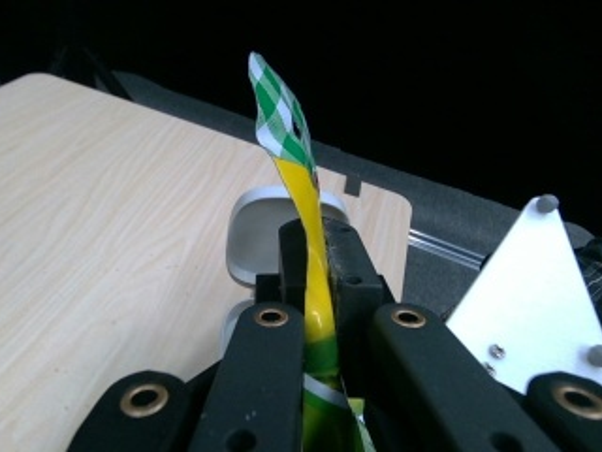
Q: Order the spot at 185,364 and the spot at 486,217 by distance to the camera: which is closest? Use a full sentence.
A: Between the spot at 185,364 and the spot at 486,217, the one that comes first in depth is the spot at 185,364.
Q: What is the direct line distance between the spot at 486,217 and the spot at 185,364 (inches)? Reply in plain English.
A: Straight-line distance, the spot at 486,217 to the spot at 185,364: 63 in.
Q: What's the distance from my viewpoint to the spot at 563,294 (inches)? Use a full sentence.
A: The distance from the camera to the spot at 563,294 is 5 in.
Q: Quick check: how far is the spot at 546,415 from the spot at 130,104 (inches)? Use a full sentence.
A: The spot at 130,104 lies at a distance from the spot at 546,415 of about 25 in.
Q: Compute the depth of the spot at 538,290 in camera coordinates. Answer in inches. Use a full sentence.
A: The picture puts the spot at 538,290 at a depth of 5 in.
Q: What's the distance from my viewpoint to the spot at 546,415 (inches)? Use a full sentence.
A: The distance between the lens and the spot at 546,415 is 2 in.
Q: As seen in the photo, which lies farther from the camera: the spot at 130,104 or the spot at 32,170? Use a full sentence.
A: Of the spot at 130,104 and the spot at 32,170, the one farther from the camera is the spot at 130,104.
